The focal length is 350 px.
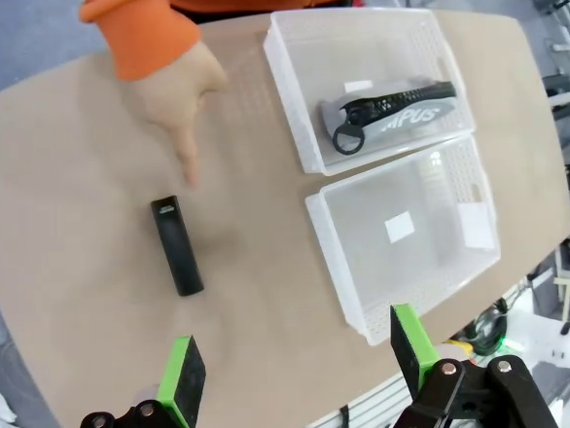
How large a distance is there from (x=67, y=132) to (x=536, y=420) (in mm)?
477

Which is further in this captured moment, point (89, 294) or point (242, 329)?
point (242, 329)

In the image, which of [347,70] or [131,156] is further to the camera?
[347,70]

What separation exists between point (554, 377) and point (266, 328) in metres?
2.91

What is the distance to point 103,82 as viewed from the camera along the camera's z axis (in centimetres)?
38.4

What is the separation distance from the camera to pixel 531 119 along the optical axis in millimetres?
674

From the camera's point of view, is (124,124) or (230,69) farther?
(230,69)

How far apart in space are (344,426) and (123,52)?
739 millimetres

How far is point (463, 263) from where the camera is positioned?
0.54 meters

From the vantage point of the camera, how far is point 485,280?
60.1 cm

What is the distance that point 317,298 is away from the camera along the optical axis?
0.48 m

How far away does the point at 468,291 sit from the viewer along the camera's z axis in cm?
58.3

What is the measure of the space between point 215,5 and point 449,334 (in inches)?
26.92

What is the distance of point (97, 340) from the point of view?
37.7cm

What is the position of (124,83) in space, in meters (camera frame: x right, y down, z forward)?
(-0.202, -0.166, 0.393)

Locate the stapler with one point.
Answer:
[176,244]

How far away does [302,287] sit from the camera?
0.47 metres

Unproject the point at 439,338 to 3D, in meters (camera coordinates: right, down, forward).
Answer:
(0.274, 0.220, 0.559)
